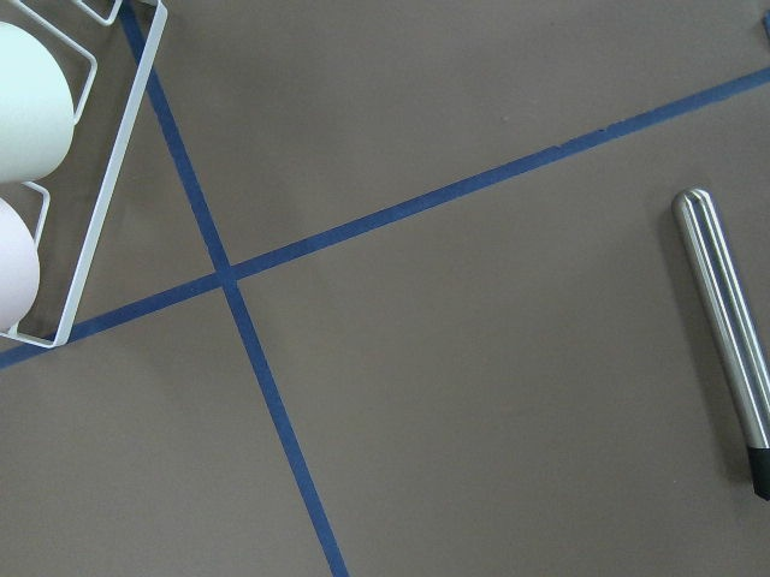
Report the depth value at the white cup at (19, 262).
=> I'd estimate 264 millimeters.
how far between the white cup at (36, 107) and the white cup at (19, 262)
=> I'd say 73 millimeters.
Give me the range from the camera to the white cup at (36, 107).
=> Around 255 millimeters.
